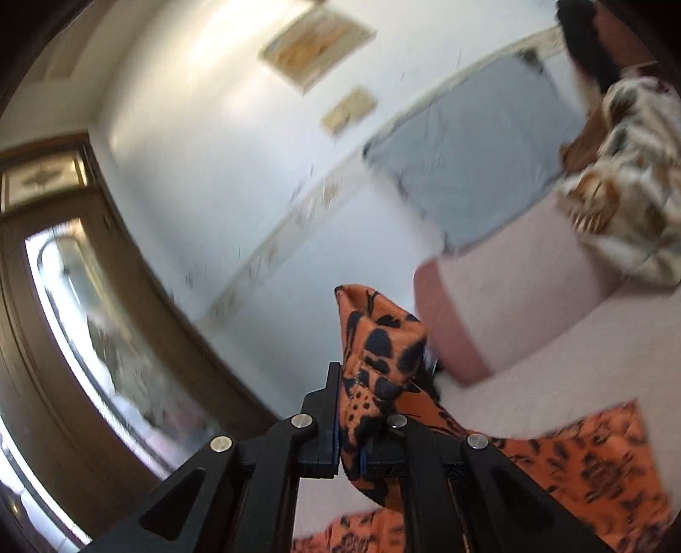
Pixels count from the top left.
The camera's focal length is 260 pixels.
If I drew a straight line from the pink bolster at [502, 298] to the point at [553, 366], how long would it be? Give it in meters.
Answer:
0.163
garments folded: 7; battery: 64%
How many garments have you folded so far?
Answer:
7 garments
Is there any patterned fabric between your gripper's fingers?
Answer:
Yes, there is.
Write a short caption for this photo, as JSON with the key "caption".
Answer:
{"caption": "A black gripper holding up orange cloth with a dark floral print in a room with white walls"}
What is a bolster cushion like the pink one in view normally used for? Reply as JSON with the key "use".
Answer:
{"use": "supporting the back or arms when sitting or lying down"}
